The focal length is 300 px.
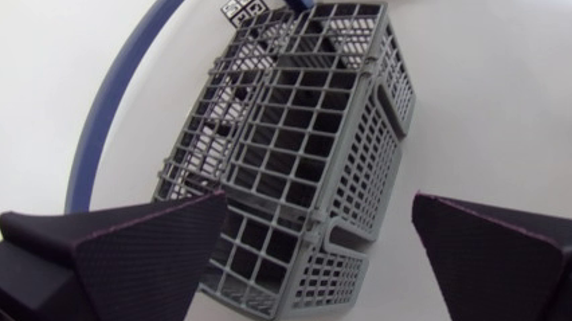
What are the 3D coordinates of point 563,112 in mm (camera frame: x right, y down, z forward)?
(244, -35, 184)

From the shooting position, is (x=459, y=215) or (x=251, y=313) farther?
(x=251, y=313)

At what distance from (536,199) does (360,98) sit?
0.170 m

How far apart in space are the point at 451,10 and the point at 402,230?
260mm

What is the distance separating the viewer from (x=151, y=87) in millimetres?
618

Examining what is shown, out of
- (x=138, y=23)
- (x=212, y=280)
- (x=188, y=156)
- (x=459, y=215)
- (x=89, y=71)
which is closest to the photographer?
(x=459, y=215)

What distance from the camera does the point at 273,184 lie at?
18.5 cm

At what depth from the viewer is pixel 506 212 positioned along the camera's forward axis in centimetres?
6.0

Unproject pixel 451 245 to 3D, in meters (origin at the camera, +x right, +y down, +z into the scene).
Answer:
(0.047, 0.026, 0.077)

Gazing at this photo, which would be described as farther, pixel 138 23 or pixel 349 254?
pixel 349 254

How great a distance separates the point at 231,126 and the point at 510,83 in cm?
25.3

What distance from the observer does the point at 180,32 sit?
66.4 cm

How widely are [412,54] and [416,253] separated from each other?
20.7cm

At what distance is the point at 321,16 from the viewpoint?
21.4cm

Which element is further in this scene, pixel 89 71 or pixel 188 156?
pixel 89 71

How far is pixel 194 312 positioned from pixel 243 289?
7.82 inches

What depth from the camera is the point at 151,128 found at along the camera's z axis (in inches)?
21.14

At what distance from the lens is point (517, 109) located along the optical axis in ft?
0.695

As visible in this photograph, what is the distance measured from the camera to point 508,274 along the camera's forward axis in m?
0.049

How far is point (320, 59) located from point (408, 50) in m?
0.162

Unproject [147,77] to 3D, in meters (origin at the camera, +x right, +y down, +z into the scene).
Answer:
(-0.338, -0.189, 0.658)

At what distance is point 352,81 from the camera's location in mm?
178

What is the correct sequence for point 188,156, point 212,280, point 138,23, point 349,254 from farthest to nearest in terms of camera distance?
point 188,156 > point 349,254 > point 212,280 > point 138,23
